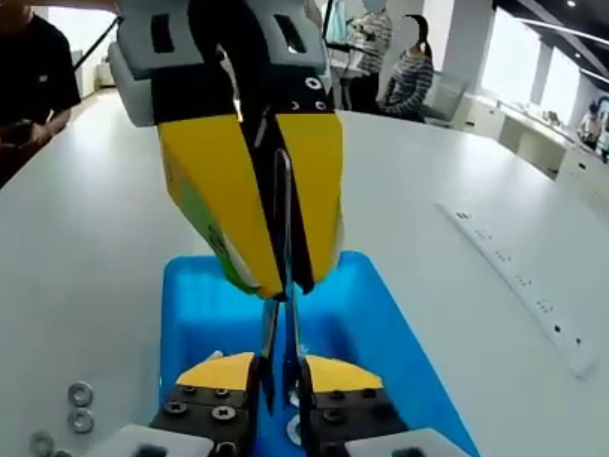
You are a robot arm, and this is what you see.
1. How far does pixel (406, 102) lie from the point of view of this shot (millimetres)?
Roughly 1865 millimetres.
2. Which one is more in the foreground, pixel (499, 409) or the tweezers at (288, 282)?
The tweezers at (288, 282) is the nearer one.
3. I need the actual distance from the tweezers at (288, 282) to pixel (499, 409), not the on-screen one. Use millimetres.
About 200 millimetres, straight-line.
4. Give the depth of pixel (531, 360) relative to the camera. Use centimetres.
I'd say 20.0 centimetres.
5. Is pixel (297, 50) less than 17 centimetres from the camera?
yes
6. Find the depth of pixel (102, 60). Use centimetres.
319.9 centimetres or so.
